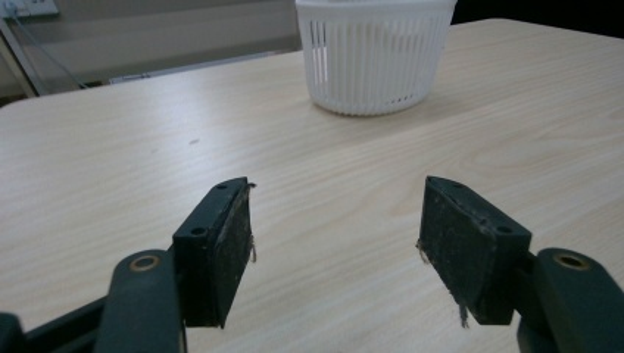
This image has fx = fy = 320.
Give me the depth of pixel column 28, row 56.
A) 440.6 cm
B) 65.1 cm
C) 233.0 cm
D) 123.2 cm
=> D) 123.2 cm
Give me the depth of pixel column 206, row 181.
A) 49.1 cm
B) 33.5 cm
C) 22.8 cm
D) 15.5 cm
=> C) 22.8 cm
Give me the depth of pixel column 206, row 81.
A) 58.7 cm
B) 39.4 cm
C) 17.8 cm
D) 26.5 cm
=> B) 39.4 cm
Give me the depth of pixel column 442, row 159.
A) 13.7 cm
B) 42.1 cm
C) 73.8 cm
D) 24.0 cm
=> D) 24.0 cm
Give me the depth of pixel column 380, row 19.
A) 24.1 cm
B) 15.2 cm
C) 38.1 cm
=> A) 24.1 cm
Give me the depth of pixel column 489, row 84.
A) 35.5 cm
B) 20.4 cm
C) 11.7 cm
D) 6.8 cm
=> A) 35.5 cm
